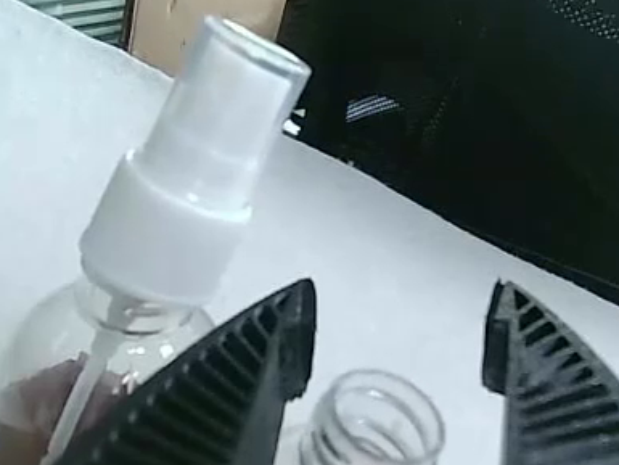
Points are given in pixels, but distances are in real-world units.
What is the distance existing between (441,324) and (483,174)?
0.725 ft

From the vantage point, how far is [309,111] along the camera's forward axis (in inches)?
22.81

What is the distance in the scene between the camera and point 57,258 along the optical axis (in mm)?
296

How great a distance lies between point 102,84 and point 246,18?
0.829m

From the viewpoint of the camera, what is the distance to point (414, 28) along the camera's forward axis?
0.503 meters

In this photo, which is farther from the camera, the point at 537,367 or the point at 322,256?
the point at 322,256

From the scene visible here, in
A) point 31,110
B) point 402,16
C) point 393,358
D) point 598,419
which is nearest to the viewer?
point 598,419

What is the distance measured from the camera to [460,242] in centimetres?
41.2

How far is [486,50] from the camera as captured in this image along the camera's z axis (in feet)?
1.618

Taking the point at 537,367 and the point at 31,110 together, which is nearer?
the point at 537,367

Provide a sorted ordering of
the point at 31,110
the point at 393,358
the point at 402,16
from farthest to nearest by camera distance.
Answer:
the point at 402,16
the point at 31,110
the point at 393,358

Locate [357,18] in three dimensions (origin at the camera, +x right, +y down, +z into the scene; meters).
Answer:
(0.035, -0.154, 0.518)

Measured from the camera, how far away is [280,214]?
378 mm

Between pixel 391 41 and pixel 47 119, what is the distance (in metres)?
0.247

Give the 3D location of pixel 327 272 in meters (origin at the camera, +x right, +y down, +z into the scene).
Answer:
(0.008, 0.019, 0.344)

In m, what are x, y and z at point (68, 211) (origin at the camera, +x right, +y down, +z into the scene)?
(-0.105, -0.009, 0.324)

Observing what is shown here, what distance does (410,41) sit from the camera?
20.04 inches

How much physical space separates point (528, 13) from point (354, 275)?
24.0cm

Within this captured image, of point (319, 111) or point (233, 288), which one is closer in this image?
point (233, 288)

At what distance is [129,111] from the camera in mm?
419

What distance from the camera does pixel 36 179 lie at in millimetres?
337

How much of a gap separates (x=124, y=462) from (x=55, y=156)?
29.1cm
